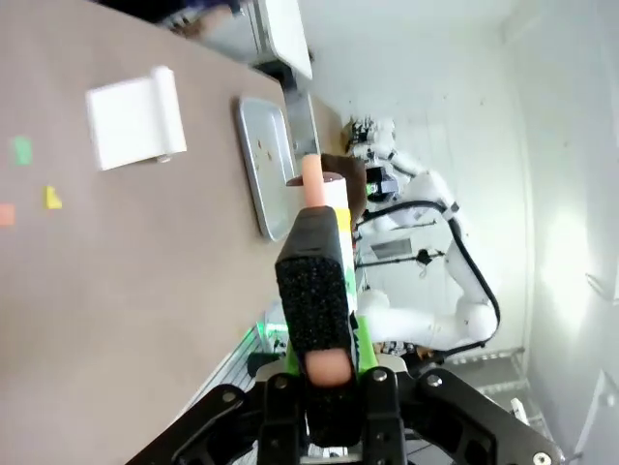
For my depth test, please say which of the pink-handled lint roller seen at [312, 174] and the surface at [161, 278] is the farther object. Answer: The surface at [161, 278]
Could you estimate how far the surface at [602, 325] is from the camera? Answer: Approximately 2.0 metres
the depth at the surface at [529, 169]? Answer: Approximately 3.1 metres
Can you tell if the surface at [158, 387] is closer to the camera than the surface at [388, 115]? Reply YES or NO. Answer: YES
